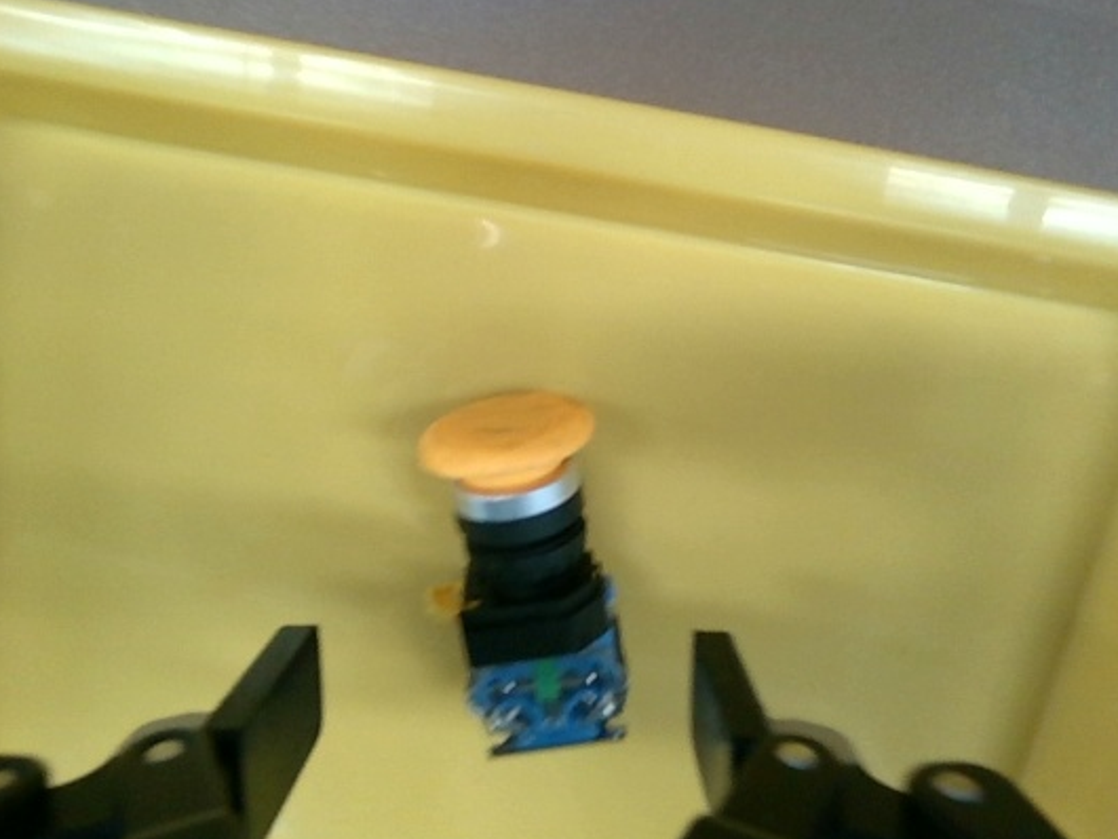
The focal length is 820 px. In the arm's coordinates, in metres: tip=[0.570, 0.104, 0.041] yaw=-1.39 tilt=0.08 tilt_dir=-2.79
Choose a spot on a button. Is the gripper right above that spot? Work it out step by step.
Button: at (517, 553)
Spot straight below the gripper: (515, 624)
Error right in the picture ≈ 0.001 m
Error up in the picture ≈ 0.016 m
Picture right, in the arm's axes = (cos(yaw), sin(yaw)) = (cos(-1.39), sin(-1.39)) = (0.180, -0.984)
Picture up, in the arm's axes = (-sin(yaw), cos(yaw)) = (0.984, 0.180)
Move = error right × picture right + error up × picture up = 0.001 × (0.180, -0.984) + 0.016 × (0.984, 0.180) = (0.016, 0.002) m
Goal = tip + move = (0.570, 0.104) + (0.016, 0.002) = (0.586, 0.106) m
Distance to move = √(0.016² + 0.002²) = 0.016 m
Lined up (within 0.02 m)? 0.016 < 0.02, so yes
